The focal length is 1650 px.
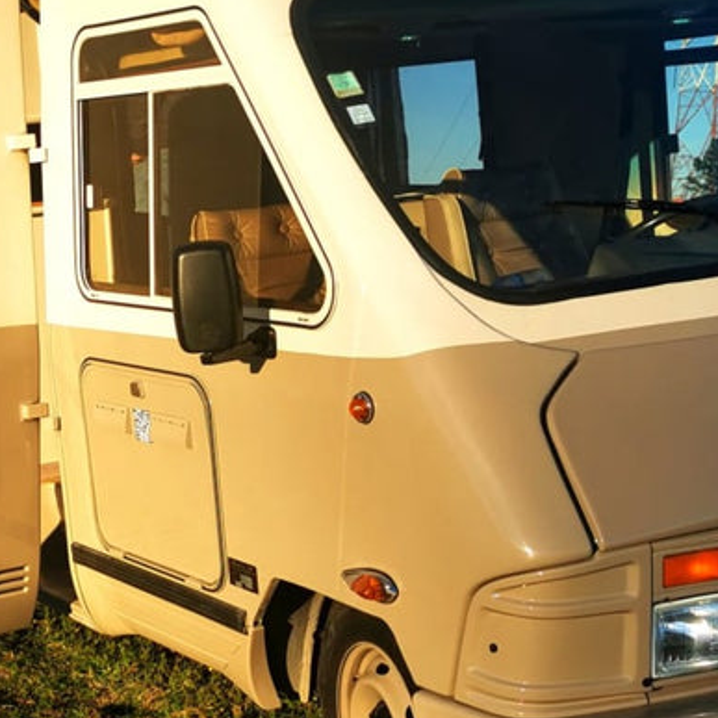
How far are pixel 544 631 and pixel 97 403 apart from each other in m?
2.43

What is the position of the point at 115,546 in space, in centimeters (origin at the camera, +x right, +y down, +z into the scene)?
(-87, 67, 591)

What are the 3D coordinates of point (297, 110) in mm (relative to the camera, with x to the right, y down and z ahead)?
(-168, -688, 4662)

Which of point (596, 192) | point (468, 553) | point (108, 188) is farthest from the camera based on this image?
point (108, 188)

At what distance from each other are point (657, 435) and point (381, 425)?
0.73 meters

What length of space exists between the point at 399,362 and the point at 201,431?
116 centimetres

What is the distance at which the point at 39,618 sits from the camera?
755 cm

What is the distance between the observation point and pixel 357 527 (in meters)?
4.50

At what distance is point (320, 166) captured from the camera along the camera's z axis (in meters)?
4.59

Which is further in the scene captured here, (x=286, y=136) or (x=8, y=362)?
(x=8, y=362)

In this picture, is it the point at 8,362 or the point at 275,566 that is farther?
the point at 8,362

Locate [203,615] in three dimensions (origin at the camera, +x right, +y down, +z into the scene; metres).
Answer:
(-0.51, 0.84, 5.42)

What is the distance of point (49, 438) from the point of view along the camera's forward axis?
6368 mm

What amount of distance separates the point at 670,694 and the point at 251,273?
1.86 meters

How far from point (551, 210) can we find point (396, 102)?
604 mm

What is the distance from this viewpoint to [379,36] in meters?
4.87

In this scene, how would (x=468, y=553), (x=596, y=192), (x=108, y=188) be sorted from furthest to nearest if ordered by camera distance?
(x=108, y=188), (x=596, y=192), (x=468, y=553)

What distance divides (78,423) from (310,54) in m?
1.89

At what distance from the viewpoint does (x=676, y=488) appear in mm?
3976

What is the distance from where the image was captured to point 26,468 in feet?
20.9

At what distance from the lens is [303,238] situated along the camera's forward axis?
4.71m

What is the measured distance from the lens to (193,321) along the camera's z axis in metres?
4.72

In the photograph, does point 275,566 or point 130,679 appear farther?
point 130,679
